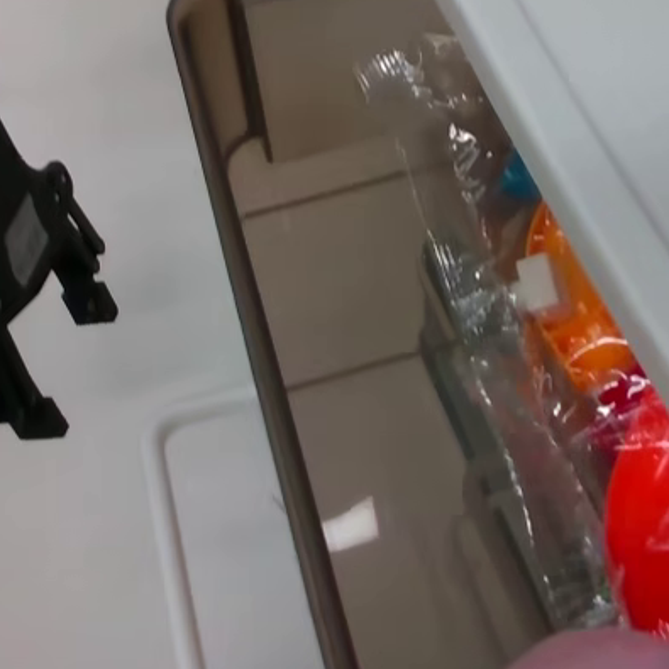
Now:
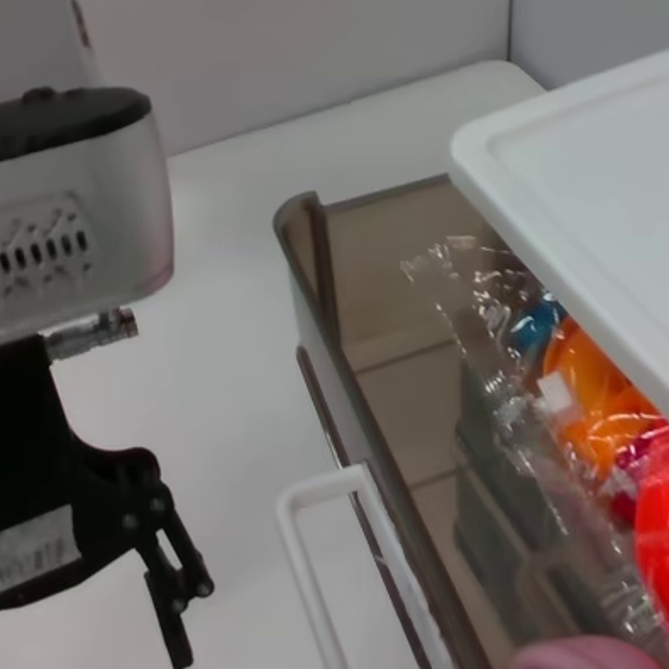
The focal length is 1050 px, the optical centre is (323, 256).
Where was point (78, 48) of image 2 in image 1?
out of view
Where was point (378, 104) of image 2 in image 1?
out of view
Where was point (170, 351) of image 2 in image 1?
[113, 82]
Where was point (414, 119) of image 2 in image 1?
out of view
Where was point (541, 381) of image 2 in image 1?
[521, 264]
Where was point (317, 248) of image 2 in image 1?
[232, 48]
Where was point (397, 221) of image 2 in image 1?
[347, 15]
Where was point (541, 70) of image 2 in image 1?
out of view
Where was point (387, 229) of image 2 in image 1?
[332, 26]
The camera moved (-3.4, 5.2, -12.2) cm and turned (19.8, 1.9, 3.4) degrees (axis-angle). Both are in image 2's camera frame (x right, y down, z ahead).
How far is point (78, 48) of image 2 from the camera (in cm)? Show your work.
In image 1: out of view, so can't triangulate
Depth by eye ≈ 83.0 cm
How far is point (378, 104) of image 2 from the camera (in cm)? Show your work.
In image 1: out of view, so can't triangulate
Depth by eye ≈ 90.1 cm
